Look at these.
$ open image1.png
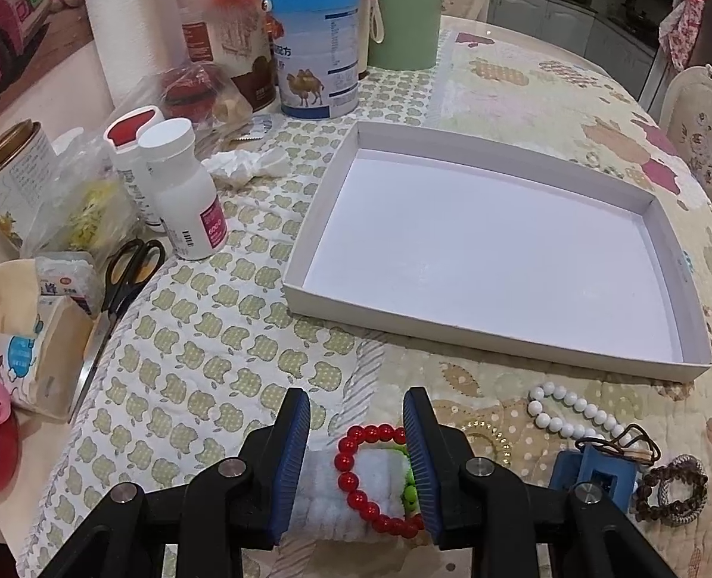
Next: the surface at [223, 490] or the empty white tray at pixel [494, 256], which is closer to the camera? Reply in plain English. It's the surface at [223, 490].
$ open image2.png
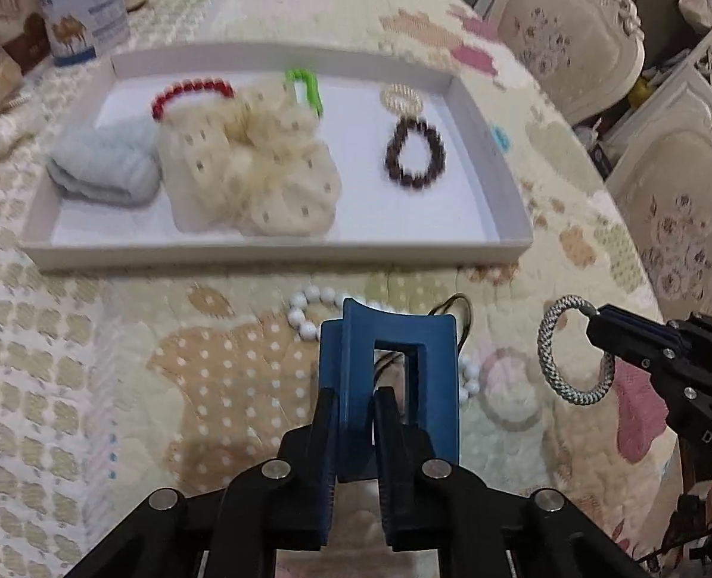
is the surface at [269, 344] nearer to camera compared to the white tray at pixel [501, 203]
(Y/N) Y
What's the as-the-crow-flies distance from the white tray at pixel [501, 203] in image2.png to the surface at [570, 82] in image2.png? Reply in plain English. 67.8 centimeters
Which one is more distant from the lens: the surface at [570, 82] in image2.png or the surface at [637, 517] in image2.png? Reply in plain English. I'd go with the surface at [570, 82] in image2.png.
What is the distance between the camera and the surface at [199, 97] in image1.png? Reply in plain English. 32.9 centimeters from the camera.
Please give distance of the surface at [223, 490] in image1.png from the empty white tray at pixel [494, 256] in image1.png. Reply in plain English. 25.9 centimeters
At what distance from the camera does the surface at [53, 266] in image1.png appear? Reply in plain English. Depth: 22.1 centimeters.
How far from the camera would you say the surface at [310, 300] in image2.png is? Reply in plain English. 20.7 centimeters from the camera.
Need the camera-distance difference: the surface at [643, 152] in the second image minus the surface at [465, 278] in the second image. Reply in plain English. Depth difference is 30.3 centimeters.
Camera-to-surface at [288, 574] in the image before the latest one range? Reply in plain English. About 15.3 centimeters.
